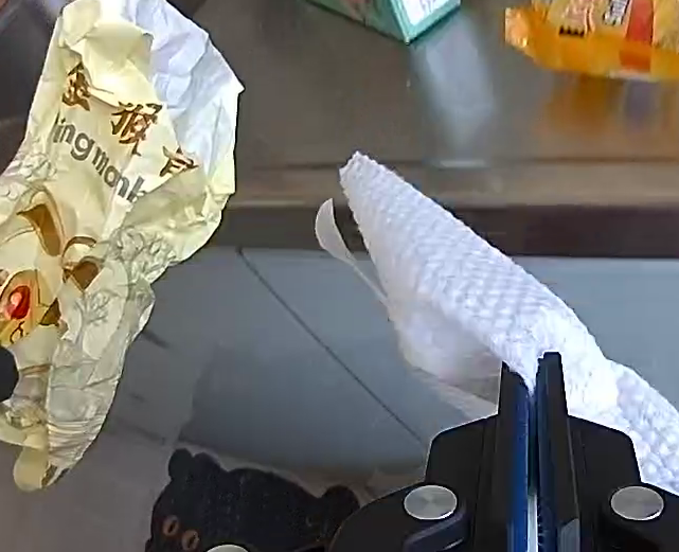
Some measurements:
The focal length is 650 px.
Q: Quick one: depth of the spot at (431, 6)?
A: It's roughly 32 centimetres from the lens.
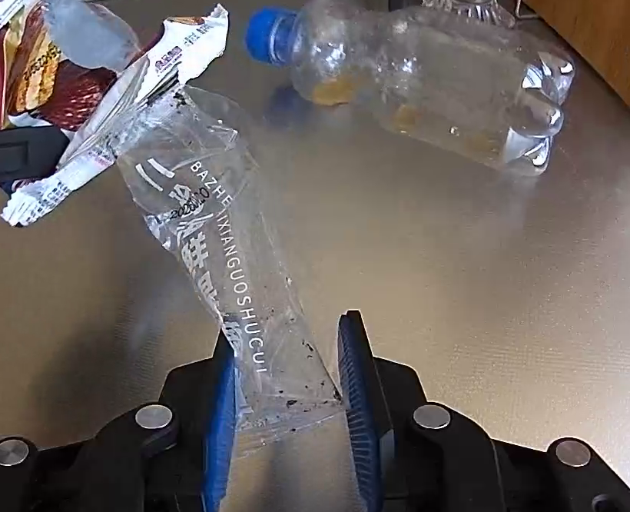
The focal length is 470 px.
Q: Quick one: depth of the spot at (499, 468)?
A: It's roughly 7 centimetres from the lens.
